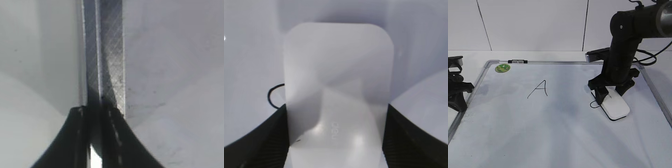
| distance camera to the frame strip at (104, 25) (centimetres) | 11.3 |
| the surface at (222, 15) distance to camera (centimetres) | 12.1 |
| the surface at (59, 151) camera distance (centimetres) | 8.5 |
